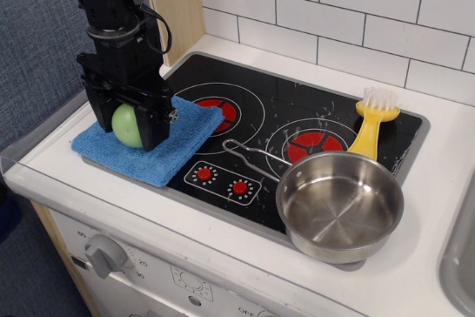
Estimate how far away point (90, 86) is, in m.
0.449
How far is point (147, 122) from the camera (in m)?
0.430
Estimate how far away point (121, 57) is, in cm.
40.8
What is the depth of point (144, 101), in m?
0.430
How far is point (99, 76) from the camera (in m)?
0.453
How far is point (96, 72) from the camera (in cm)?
43.9
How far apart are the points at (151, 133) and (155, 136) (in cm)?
1.8
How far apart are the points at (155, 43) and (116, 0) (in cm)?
5.9
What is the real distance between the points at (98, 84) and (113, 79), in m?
0.034
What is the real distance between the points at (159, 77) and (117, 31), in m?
0.051
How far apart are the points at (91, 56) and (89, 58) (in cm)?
0.4
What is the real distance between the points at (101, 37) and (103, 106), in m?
0.089
